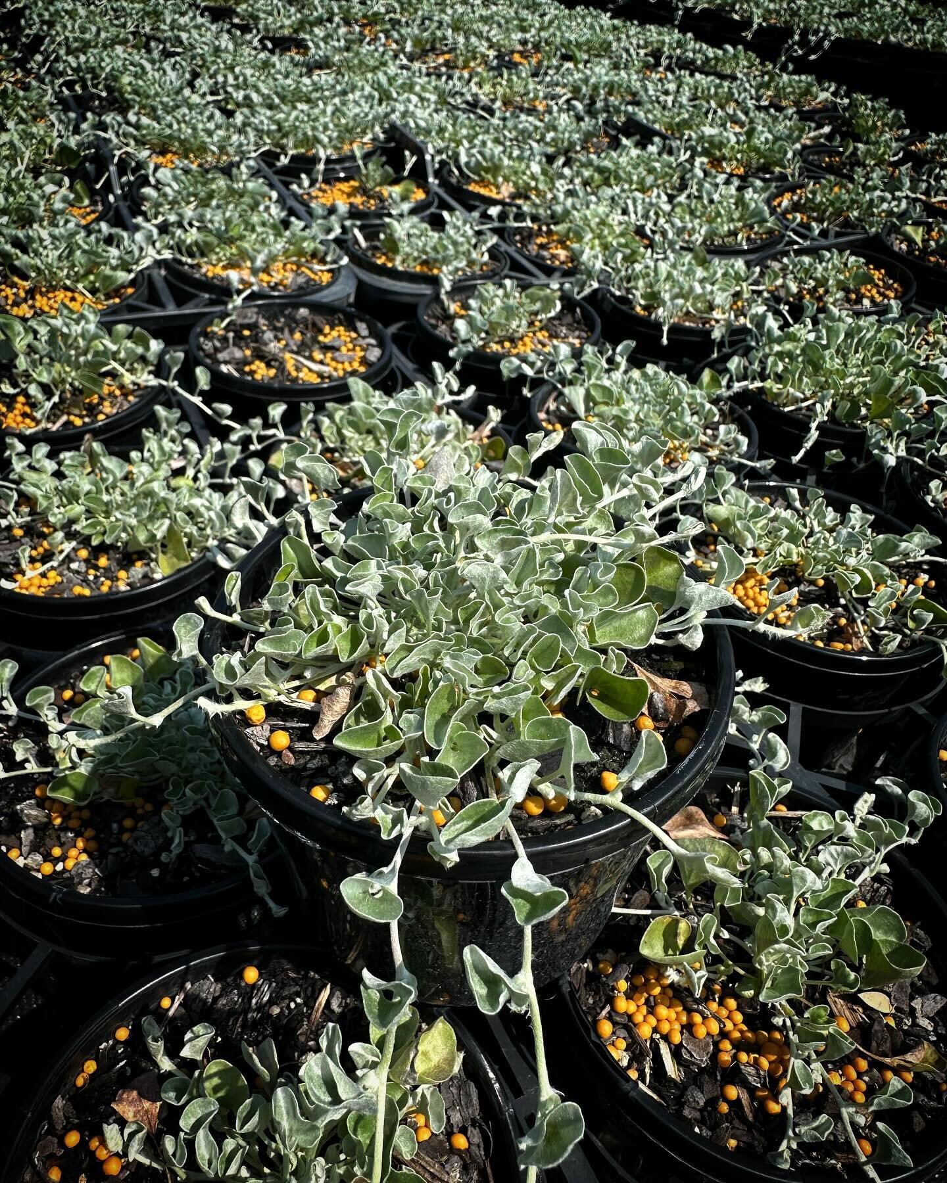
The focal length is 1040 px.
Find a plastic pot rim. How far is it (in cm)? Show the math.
Pixel: (495, 851)
Opposite edges: (235, 756), (689, 780)
Apparent size = √((689 - 235)² + (780 - 756)²) = 455 px
Physical size ≈ 12.3 cm
Depth = focal length · physical size / apparent size = 1040 · 12.3 / 455 = 28.1 cm
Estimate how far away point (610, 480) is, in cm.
34.3
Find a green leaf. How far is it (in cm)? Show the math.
Pixel: (553, 1137)
Opposite edges: (525, 1165), (579, 1109)
Apparent size = √((579 - 525)² + (1165 - 1109)²) = 78 px
Physical size ≈ 1.7 cm
Depth = focal length · physical size / apparent size = 1040 · 1.7 / 78 = 22.7 cm
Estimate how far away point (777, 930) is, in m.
0.32
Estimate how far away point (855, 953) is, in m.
0.33
